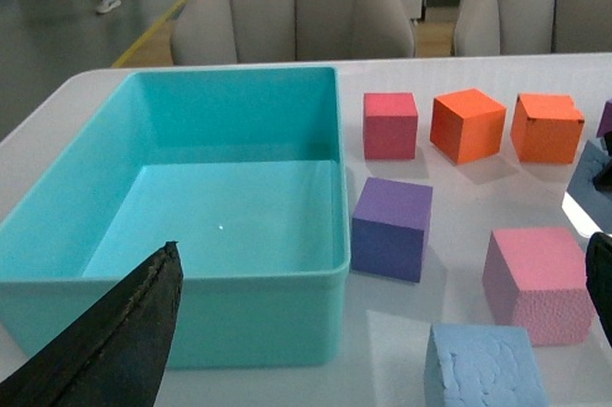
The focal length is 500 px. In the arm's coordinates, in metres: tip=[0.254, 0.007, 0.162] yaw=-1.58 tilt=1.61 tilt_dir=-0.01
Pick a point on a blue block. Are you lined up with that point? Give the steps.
Blue block: pixel (481, 369)
Going straight down, the gripper lands: below the image
Offset right in the image ≈ 0.083 m
Offset up in the image ≈ 0.105 m
Image right, in the arm's axes = (cos(yaw), sin(yaw)) = (cos(-1.58), sin(-1.58)) = (-0.009, -1.000)
Image up, in the arm's axes = (-sin(yaw), cos(yaw)) = (1.000, -0.009)
Move = offset right × image right + offset up × image up = 0.083 × (-0.009, -1.000) + 0.105 × (1.000, -0.009) = (0.104, -0.084) m
New position = tip + move = (0.254, 0.007) + (0.104, -0.084) = (0.358, -0.077) m
Distance to move = √(0.104² + (-0.084)²) = 0.134 m
Lined up (within 0.02 m)? 0.134 ≥ 0.02, so no
